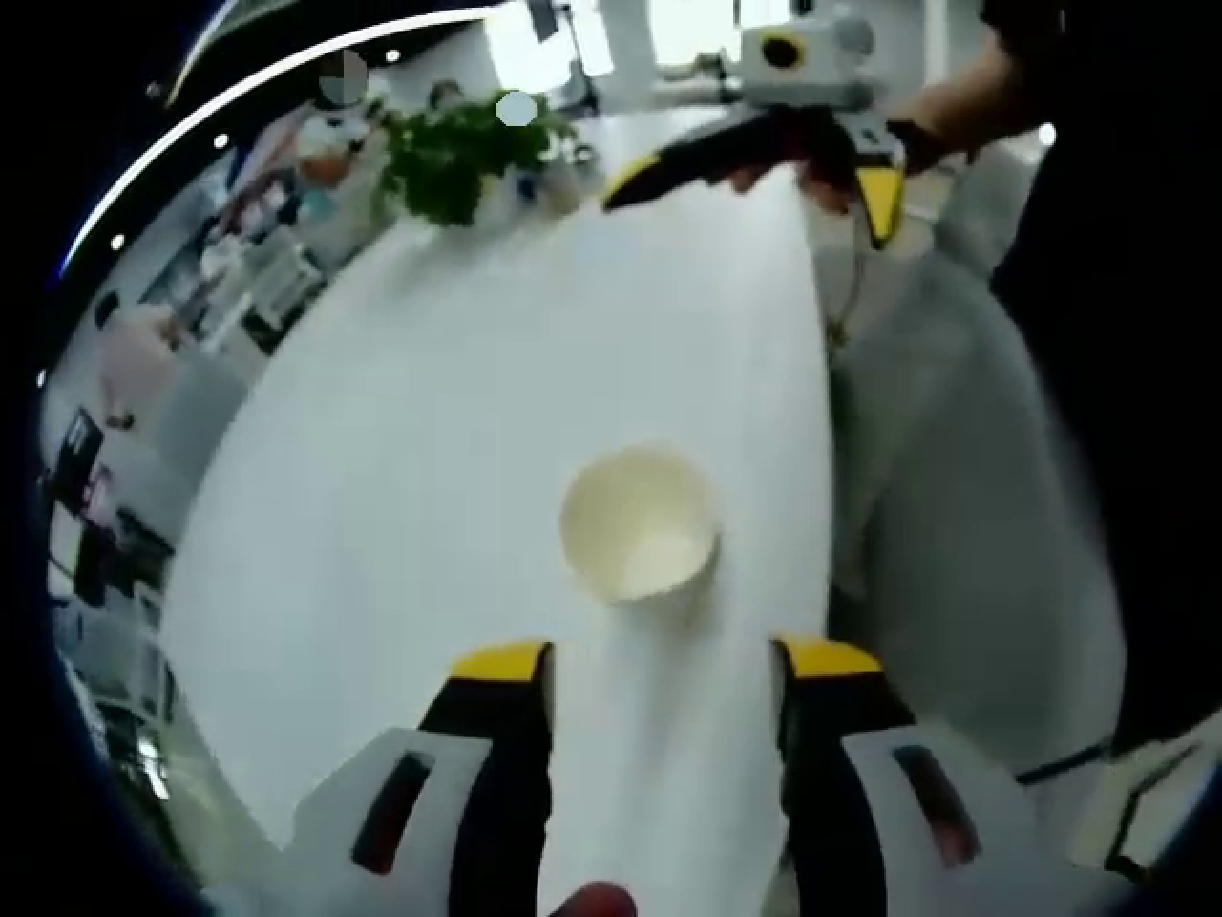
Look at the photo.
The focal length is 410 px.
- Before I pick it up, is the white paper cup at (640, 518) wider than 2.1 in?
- Yep.
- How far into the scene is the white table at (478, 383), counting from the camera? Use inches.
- I'd estimate 16.4 in.
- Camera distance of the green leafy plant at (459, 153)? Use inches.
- Somewhere near 17.5 in.
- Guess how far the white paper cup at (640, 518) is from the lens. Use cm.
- 18.9 cm.
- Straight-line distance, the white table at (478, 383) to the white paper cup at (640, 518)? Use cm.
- My estimate is 31.8 cm.
